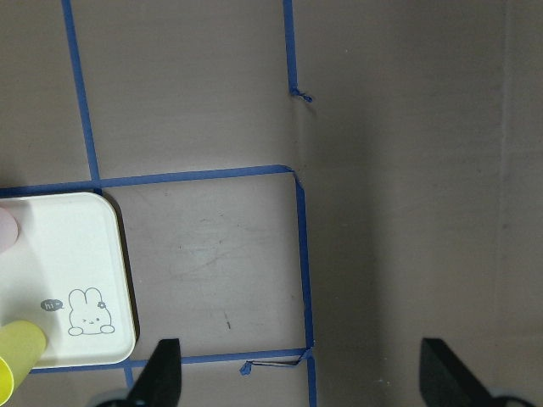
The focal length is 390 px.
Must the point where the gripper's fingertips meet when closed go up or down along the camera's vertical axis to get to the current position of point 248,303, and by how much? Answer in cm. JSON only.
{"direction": "down", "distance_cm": 6.7}

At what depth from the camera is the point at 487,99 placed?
446 mm

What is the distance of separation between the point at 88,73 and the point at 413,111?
0.37 meters

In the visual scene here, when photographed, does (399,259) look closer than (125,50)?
No

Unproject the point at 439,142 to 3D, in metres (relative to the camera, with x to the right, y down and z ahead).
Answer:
(0.192, -0.072, 0.456)

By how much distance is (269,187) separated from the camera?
466mm

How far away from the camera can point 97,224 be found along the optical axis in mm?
472

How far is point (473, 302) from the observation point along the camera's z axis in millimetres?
496

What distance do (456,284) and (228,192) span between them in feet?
1.00

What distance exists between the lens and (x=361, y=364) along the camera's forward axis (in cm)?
51.3

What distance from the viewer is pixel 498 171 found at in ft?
1.52

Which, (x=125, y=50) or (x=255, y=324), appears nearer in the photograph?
(x=125, y=50)

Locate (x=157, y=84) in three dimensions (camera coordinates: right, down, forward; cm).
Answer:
(-13.1, -13.6, 44.2)

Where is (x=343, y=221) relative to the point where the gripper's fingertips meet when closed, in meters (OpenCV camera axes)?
(0.072, -0.037, 0.314)

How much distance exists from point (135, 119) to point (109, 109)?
0.03 meters

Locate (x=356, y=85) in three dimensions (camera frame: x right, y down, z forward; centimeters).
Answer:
(9.4, -13.5, 44.3)

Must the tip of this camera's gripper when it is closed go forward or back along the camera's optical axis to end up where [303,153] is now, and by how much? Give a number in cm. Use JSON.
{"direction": "forward", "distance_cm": 29.8}

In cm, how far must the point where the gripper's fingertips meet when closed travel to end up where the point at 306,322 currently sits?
35.4

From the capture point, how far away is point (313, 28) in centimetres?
43.1

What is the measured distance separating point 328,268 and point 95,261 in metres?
0.29

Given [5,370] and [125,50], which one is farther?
[5,370]

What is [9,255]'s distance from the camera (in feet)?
1.58

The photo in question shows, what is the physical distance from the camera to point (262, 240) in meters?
0.48

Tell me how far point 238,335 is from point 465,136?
36.7 centimetres

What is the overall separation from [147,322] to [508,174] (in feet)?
1.57
